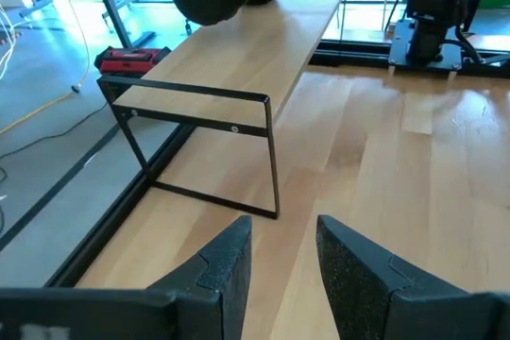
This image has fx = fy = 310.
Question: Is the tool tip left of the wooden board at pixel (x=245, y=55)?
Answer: no

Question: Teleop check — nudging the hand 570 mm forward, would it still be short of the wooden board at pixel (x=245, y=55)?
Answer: no

